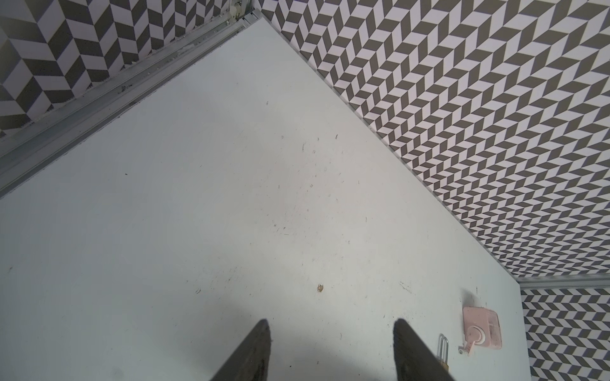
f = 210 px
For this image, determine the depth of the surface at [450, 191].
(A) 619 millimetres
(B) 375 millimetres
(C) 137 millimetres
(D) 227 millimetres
A
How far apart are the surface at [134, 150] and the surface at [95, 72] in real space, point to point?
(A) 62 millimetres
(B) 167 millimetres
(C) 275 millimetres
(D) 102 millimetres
D
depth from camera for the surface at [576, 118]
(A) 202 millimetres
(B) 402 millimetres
B
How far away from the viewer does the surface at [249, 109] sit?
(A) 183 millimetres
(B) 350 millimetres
B
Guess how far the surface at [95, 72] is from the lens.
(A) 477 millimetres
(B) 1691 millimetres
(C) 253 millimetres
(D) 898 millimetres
C
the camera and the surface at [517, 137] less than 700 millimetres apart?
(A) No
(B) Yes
B
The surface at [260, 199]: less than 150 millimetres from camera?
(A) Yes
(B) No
B
